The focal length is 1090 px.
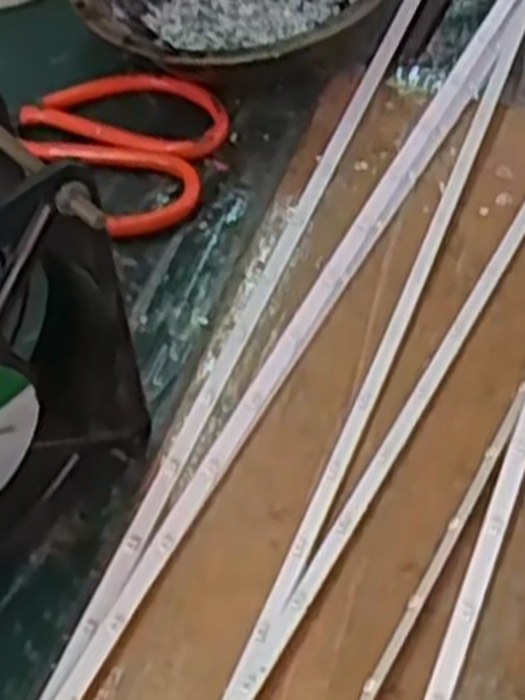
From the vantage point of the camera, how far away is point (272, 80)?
0.409m

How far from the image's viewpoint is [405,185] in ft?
1.211

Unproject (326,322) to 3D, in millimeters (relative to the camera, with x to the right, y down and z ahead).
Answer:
(20, -9, 342)

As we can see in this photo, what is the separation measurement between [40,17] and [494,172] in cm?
19.7

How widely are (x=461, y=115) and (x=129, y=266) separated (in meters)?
0.132

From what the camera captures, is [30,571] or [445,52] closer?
[30,571]

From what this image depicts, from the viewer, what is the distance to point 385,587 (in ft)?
0.957

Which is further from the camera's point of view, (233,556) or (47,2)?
(47,2)

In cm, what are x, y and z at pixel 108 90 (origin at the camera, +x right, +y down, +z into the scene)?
(-5.8, -9.8, 41.0)

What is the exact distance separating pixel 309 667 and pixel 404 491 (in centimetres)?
5.6

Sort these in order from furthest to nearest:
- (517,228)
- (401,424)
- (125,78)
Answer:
1. (125,78)
2. (517,228)
3. (401,424)

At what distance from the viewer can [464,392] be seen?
1.071 feet

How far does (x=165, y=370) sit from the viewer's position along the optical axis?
0.339 metres

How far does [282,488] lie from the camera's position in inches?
12.25

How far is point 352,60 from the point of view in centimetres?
42.0

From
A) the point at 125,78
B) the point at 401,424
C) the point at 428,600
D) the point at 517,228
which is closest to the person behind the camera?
the point at 428,600

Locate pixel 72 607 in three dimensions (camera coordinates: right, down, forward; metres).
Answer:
(-0.051, 0.069, 0.297)

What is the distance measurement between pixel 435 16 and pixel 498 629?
0.830 ft

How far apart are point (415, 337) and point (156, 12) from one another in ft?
0.616

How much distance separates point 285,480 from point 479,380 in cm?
6.7

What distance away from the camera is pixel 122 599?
0.286m

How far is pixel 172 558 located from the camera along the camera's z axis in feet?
0.987

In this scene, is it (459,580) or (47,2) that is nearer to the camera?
(459,580)
